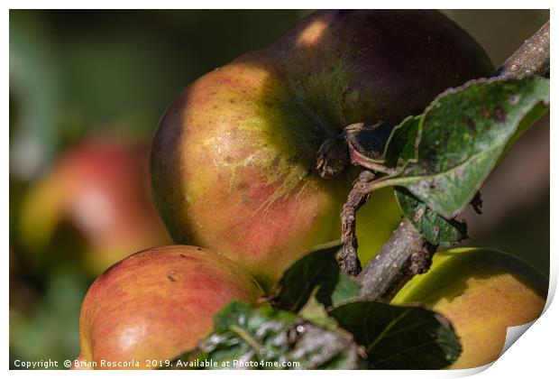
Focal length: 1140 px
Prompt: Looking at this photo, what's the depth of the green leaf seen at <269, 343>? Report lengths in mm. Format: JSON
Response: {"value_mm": 297}

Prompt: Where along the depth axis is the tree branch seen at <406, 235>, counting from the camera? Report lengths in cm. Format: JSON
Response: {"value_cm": 31.7}

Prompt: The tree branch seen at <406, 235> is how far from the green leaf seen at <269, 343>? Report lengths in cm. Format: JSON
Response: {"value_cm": 5.1}

